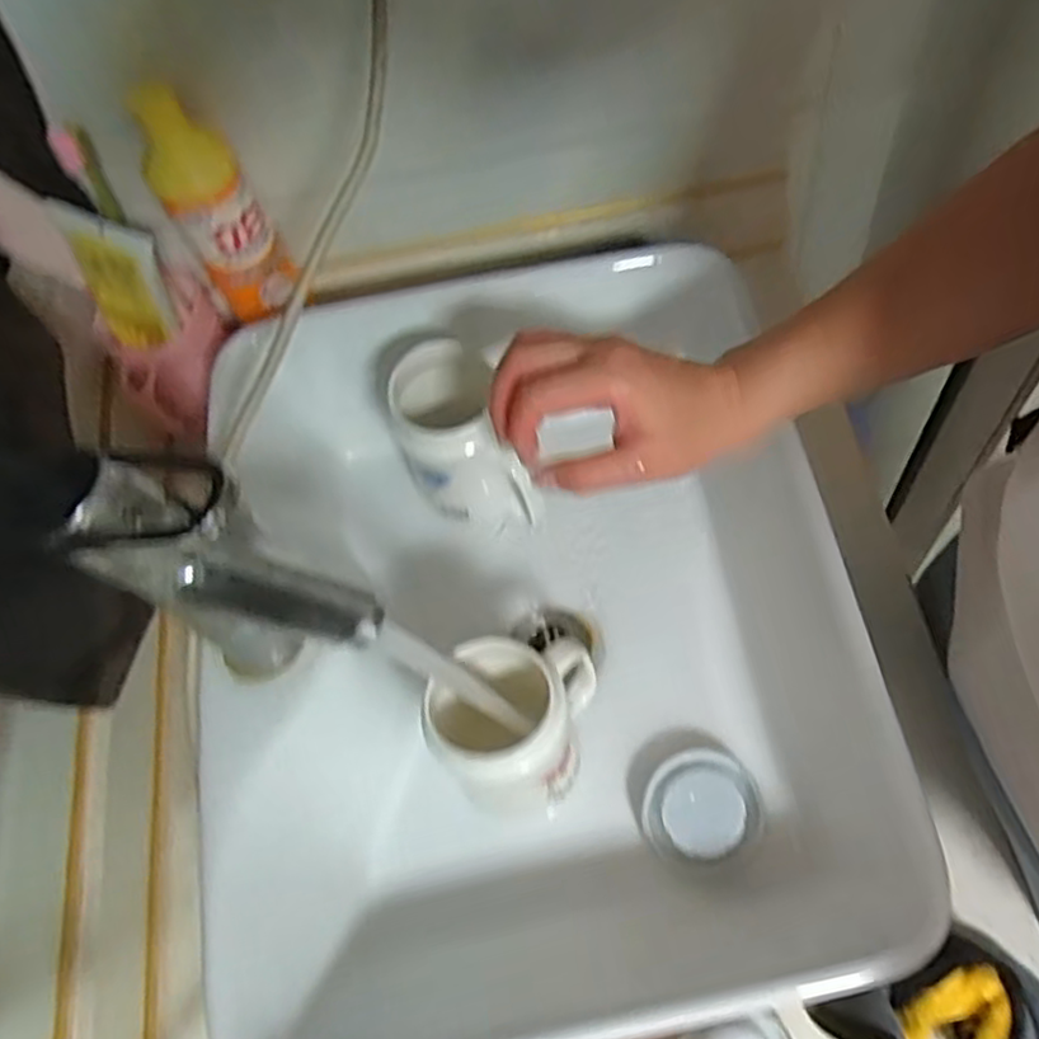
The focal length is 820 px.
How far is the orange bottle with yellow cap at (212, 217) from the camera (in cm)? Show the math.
Opposite edges: (142, 84), (275, 316)
Physical size ≈ 18.8 cm
Size in the image = √((275 − 142)² + (316 − 84)²) = 267 px
Distance from the camera = focal length × physical size ÷ size in the image = 820 × 18.8 ÷ 267 = 57.7 cm
